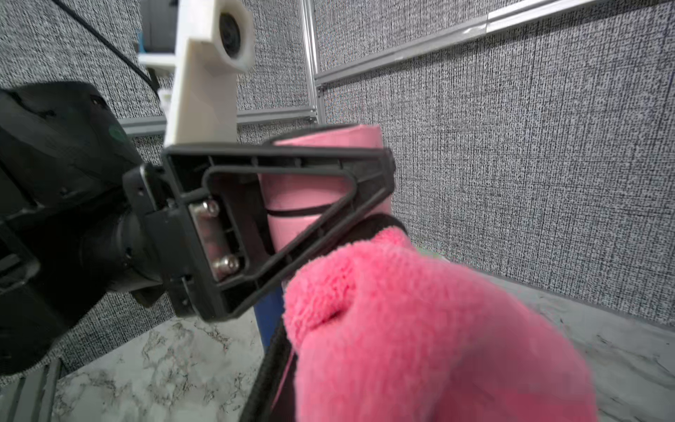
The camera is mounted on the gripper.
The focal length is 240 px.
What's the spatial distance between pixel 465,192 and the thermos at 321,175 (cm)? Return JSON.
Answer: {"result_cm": 56.9}
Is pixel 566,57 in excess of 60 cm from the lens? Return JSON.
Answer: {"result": false}
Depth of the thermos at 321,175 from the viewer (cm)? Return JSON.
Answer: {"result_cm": 8.1}
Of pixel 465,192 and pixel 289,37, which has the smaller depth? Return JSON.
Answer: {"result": "pixel 465,192"}
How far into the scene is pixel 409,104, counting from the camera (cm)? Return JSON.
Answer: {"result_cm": 59.2}
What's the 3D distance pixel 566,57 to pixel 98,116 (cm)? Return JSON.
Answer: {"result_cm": 59.9}
